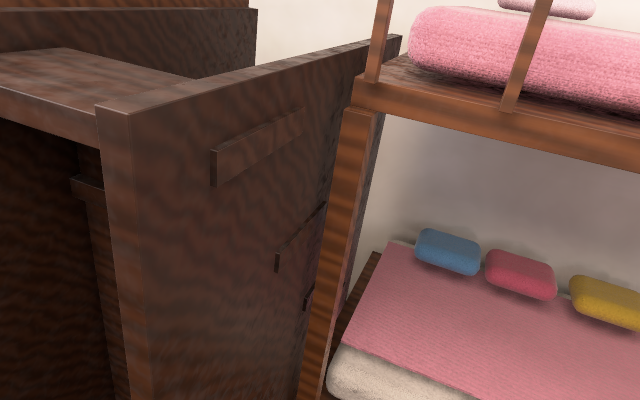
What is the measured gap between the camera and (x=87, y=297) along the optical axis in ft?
3.675

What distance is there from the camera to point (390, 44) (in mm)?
1216

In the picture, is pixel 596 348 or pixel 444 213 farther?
pixel 444 213

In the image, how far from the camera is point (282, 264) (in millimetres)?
839

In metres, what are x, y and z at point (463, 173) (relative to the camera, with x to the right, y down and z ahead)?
(0.634, -0.117, 1.815)

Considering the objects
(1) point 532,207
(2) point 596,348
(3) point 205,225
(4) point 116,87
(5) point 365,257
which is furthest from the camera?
(5) point 365,257

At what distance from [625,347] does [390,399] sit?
95.7cm

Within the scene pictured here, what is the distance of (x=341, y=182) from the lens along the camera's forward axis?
903mm

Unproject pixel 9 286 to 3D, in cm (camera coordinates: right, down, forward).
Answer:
(-67.6, 18.8, 89.5)

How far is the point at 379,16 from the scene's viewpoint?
2.443 ft

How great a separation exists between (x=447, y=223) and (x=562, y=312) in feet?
1.906

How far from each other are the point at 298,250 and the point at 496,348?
2.986ft

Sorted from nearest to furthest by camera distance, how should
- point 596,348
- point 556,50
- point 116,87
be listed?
1. point 116,87
2. point 556,50
3. point 596,348

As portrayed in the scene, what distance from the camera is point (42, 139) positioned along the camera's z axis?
868mm

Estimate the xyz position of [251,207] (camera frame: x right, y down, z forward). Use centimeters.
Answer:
(-10.7, 1.2, 64.5)

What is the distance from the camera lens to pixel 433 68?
0.862 m

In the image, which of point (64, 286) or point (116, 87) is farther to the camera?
point (64, 286)

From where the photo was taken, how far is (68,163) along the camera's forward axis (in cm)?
94.3

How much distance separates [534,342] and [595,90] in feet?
3.442

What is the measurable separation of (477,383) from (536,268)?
64.4cm

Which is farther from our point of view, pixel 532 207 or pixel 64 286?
pixel 532 207

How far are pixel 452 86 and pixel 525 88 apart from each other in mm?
143

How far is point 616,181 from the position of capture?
160.4 centimetres
